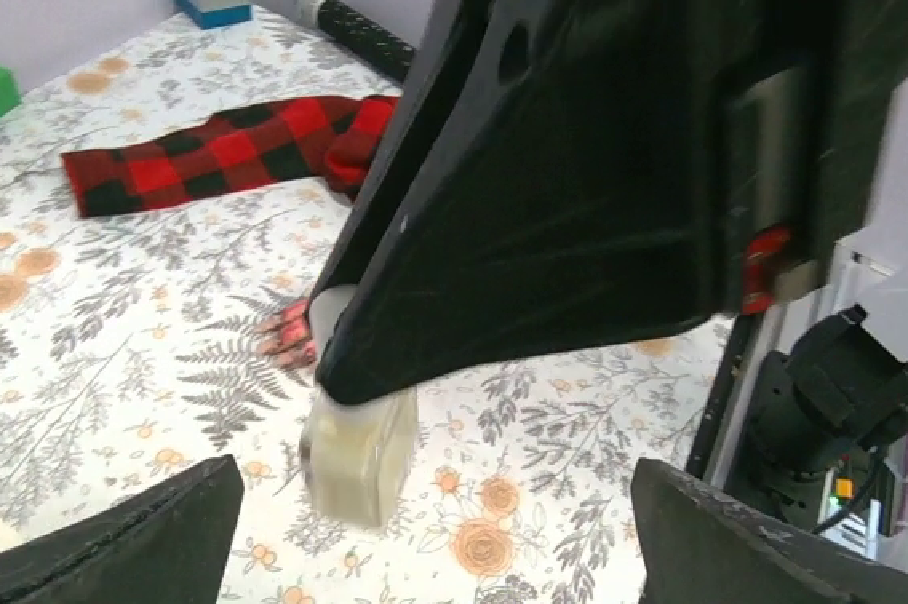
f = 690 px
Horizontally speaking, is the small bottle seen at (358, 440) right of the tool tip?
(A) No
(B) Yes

(A)

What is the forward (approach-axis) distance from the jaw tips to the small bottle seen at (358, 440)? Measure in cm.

0.8 cm

